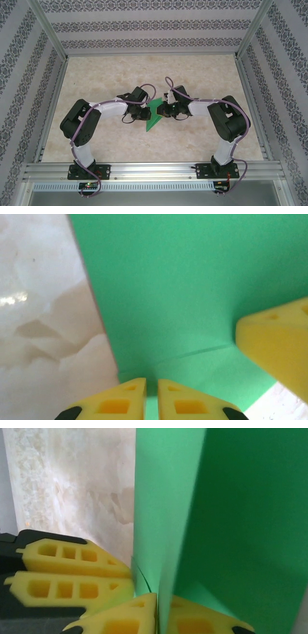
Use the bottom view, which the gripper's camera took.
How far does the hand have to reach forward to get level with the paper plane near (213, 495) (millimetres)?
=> 12mm
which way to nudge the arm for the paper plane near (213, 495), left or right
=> right
